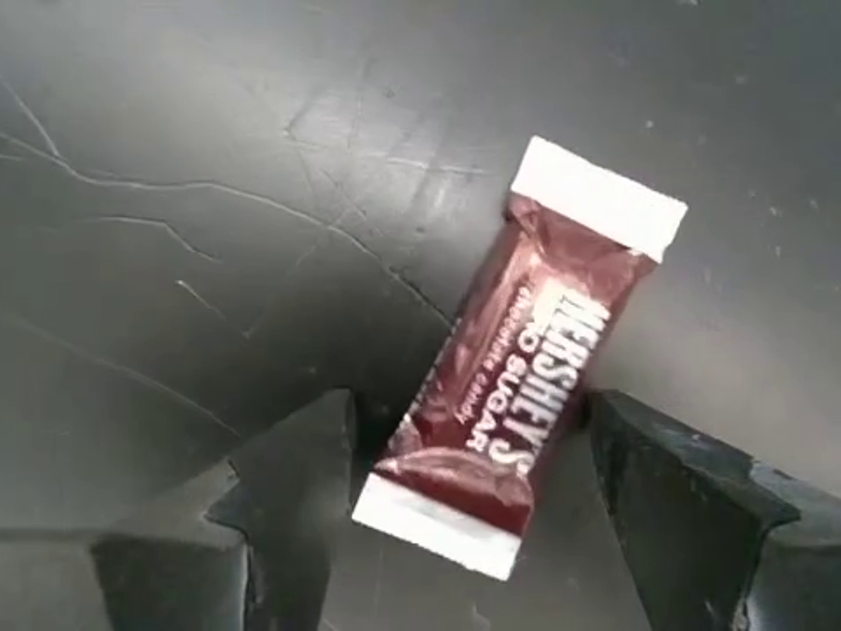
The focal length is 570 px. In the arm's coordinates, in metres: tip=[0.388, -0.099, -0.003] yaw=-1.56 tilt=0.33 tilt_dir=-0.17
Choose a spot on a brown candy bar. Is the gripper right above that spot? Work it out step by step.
Brown candy bar: at (522, 395)
Where the gripper would land: (471, 414)
Offset right in the picture ~ 0.008 m
Offset up in the picture ~ 0.005 m
Picture right, in the arm's axes = (cos(yaw), sin(yaw)) = (cos(-1.56), sin(-1.56)) = (0.011, -1.000)
Picture up, in the arm's axes = (-sin(yaw), cos(yaw)) = (1.000, 0.011)
Move = offset right * picture right + offset up * picture up = 0.008 * (0.011, -1.000) + 0.005 * (1.000, 0.011) = (0.005, -0.008) m
Target = tip + move = (0.388, -0.099) + (0.005, -0.008) = (0.393, -0.107) m
Length of the move = sqrt(0.005**2 + (-0.008)**2) = 0.009 m
Lined up (within 0.02 m)? 0.009 < 0.02, so yes
